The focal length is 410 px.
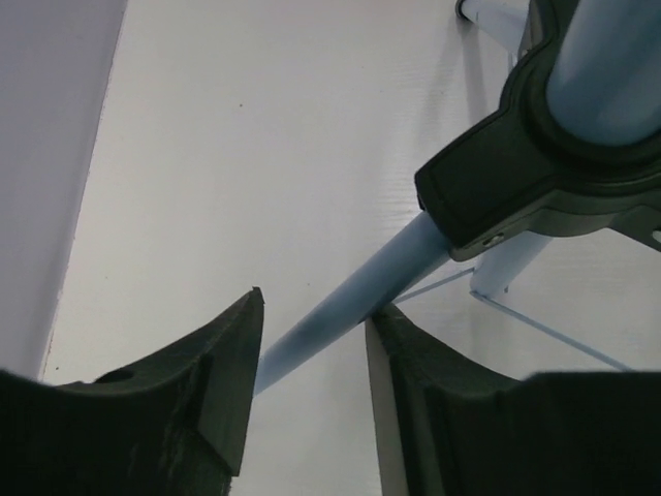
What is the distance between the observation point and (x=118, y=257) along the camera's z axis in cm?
36.8

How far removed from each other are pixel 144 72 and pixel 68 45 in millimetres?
69

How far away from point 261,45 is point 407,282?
0.356 meters

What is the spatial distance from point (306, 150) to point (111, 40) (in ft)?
0.910

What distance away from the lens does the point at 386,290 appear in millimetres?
116

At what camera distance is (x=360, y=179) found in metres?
0.329

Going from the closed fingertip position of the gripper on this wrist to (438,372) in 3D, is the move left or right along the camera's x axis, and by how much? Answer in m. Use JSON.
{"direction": "right", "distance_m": 0.026}

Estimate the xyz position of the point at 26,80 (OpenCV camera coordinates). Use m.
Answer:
(-0.271, -0.152, 0.353)

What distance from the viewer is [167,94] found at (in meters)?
0.402

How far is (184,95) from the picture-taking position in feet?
1.302

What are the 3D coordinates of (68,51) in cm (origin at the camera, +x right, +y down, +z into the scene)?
(-25.9, -19.8, 39.2)

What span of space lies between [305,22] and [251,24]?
0.187ft

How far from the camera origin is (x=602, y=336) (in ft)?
0.854

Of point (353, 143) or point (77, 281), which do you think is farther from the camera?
point (77, 281)

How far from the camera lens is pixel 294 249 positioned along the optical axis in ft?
1.076

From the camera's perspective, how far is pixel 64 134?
38.8cm

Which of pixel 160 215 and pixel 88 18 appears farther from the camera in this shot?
pixel 88 18

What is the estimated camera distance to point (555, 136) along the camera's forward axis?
0.271 feet

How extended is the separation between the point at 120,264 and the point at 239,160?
0.144m

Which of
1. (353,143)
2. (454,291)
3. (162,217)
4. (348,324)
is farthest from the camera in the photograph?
(162,217)

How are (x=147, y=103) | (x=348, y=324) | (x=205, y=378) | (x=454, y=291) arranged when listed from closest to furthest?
(x=205, y=378) → (x=348, y=324) → (x=454, y=291) → (x=147, y=103)

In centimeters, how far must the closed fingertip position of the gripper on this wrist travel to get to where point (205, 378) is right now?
7.0

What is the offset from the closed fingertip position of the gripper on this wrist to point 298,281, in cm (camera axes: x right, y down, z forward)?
(-2.1, 0.4, 17.2)

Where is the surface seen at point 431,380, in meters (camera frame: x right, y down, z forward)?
(0.017, 0.022, 0.071)

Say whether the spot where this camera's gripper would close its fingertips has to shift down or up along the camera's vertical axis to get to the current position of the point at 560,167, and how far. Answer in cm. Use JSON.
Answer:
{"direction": "up", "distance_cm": 3.6}

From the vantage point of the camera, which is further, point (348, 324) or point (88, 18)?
point (88, 18)

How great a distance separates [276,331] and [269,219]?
0.093 m
